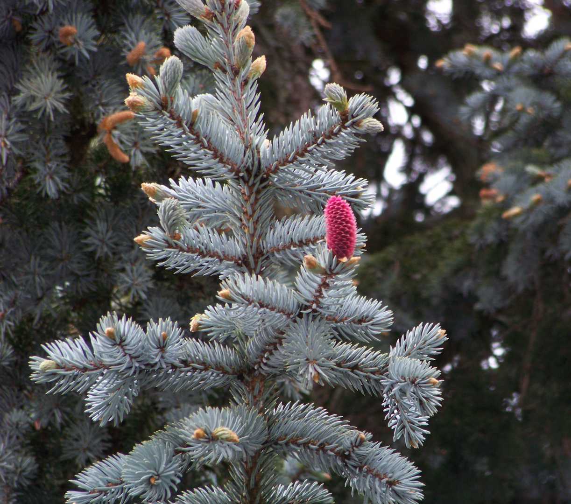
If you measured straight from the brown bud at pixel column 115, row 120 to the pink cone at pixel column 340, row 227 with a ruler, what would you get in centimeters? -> 34.1 centimetres.
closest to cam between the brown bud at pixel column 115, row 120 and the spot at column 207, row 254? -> The spot at column 207, row 254.
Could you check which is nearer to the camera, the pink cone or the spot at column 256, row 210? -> The pink cone.
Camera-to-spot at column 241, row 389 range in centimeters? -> 64.7 centimetres.
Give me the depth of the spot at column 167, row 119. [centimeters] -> 60.3 centimetres.
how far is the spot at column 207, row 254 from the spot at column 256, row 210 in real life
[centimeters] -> 5.7 centimetres.
